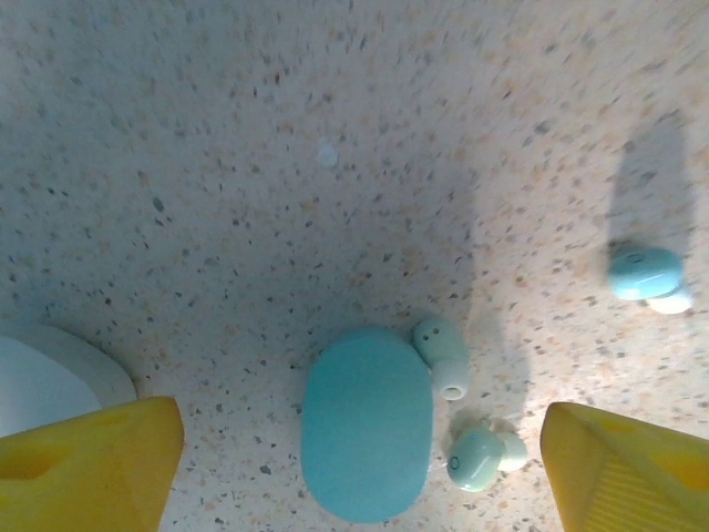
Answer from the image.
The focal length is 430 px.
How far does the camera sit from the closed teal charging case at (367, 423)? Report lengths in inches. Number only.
5.1
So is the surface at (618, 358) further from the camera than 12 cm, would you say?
yes
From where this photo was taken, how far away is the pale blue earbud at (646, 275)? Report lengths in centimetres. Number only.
13.2
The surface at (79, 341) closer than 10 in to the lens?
yes
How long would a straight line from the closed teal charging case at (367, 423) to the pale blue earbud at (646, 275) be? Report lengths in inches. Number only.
3.8
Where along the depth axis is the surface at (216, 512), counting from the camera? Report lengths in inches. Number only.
6.4
